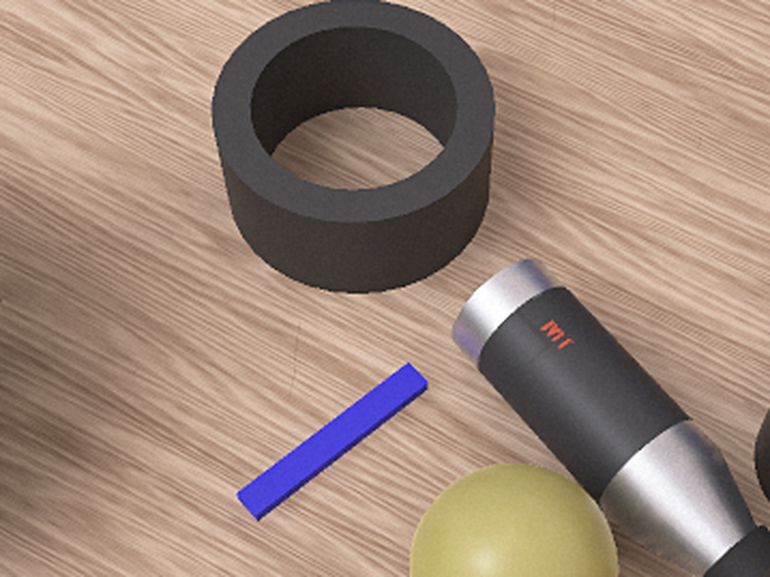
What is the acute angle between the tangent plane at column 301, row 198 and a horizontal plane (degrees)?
0
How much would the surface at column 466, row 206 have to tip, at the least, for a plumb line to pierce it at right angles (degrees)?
90
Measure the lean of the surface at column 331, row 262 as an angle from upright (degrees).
0
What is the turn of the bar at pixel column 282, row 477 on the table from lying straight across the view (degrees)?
40
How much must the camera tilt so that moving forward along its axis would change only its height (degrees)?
32
